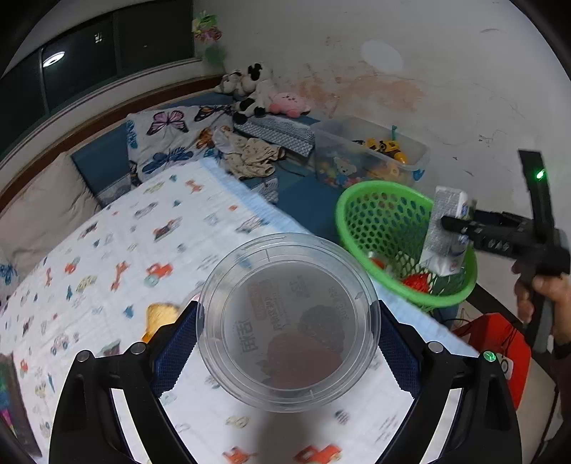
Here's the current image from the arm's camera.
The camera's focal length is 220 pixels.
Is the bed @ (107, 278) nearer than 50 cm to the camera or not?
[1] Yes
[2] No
1
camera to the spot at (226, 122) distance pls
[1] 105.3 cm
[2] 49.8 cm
1
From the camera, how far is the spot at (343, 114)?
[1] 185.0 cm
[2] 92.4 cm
2
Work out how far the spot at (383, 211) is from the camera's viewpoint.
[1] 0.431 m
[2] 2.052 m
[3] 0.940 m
1
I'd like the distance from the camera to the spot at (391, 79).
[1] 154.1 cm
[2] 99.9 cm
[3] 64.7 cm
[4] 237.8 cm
3
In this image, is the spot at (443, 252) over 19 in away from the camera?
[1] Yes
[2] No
2
